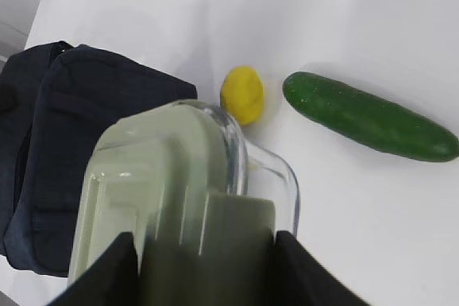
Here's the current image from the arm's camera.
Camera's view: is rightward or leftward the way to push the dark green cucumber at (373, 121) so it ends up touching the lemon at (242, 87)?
leftward
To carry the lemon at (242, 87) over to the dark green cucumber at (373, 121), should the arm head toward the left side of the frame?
no
